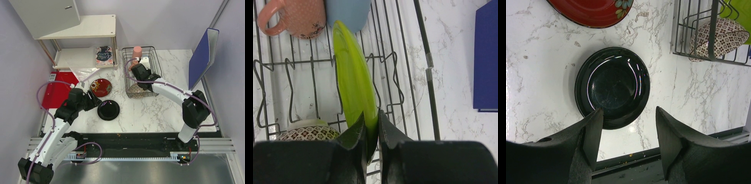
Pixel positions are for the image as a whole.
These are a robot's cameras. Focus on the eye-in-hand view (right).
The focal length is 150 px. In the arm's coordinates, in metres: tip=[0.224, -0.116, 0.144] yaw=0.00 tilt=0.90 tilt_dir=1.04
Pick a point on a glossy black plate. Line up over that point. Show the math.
Glossy black plate: at (612, 86)
Going straight down, the gripper lands at: (590, 95)
Offset right in the picture ≈ 0.045 m
Offset up in the picture ≈ 0.012 m
Picture right, in the arm's axes = (cos(yaw), sin(yaw)) = (cos(0.00), sin(0.00)) = (1.000, 0.000)
Picture up, in the arm's axes = (-sin(yaw), cos(yaw)) = (0.000, 1.000)
Move = offset right * picture right + offset up * picture up = 0.045 * (1.000, 0.000) + 0.012 * (0.000, 1.000) = (0.045, 0.012) m
Target = tip + move = (0.224, -0.116) + (0.045, 0.012) = (0.269, -0.104) m
Length of the move = sqrt(0.045^2 + 0.012^2) = 0.047 m
Lined up before the move (within 0.02 m)? 0.047 >= 0.02, so no
